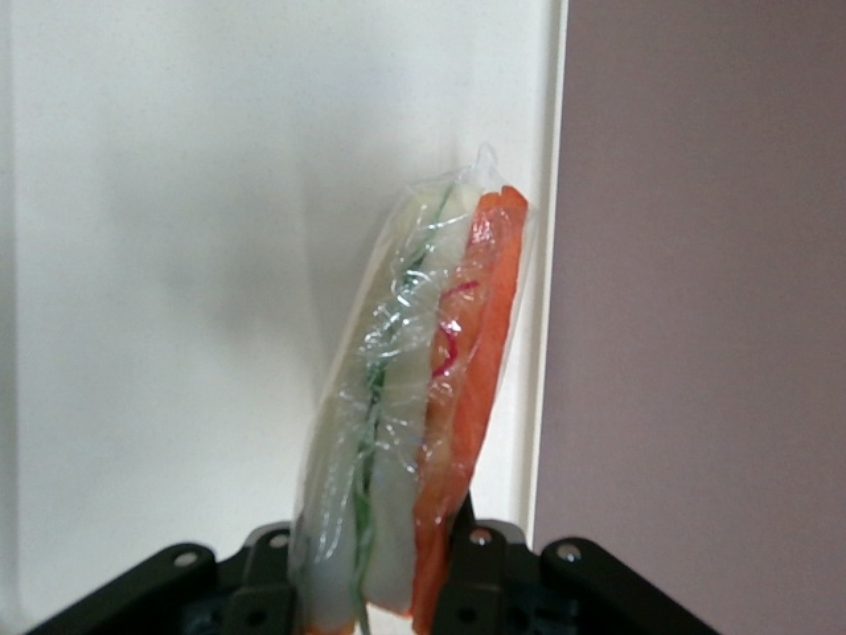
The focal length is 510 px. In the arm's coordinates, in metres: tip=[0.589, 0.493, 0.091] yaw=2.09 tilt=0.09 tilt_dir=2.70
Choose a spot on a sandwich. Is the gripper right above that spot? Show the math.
Sandwich: at (415, 398)
Where the gripper would land: (396, 493)
Gap right in the image: about 0.005 m
Gap up in the image: about 0.036 m
Image right, in the arm's axes = (cos(yaw), sin(yaw)) = (cos(2.09), sin(2.09)) = (-0.496, 0.868)
Image up, in the arm's axes = (-sin(yaw), cos(yaw)) = (-0.868, -0.496)
Move = gap right * image right + gap up * image up = 0.005 * (-0.496, 0.868) + 0.036 * (-0.868, -0.496) = (-0.034, -0.014) m
New position = tip + move = (0.589, 0.493) + (-0.034, -0.014) = (0.555, 0.479) m
Length of the move = sqrt((-0.034)^2 + (-0.014)^2) = 0.037 m
Lined up (within 0.02 m)? 0.037 >= 0.02, so no
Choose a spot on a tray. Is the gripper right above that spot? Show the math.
Tray: at (172, 266)
Where the gripper would land: (396, 493)
Gap right in the image: about -0.104 m
Gap up in the image: about 0.073 m
Image right, in the arm's axes = (cos(yaw), sin(yaw)) = (cos(2.09), sin(2.09)) = (-0.496, 0.868)
Image up, in the arm's axes = (-sin(yaw), cos(yaw)) = (-0.868, -0.496)
Move = gap right * image right + gap up * image up = -0.104 * (-0.496, 0.868) + 0.073 * (-0.868, -0.496) = (-0.012, -0.126) m
New position = tip + move = (0.589, 0.493) + (-0.012, -0.126) = (0.577, 0.367) m
Length of the move = sqrt((-0.012)^2 + (-0.126)^2) = 0.127 m
Lined up (within 0.02 m)? 0.127 >= 0.02, so no
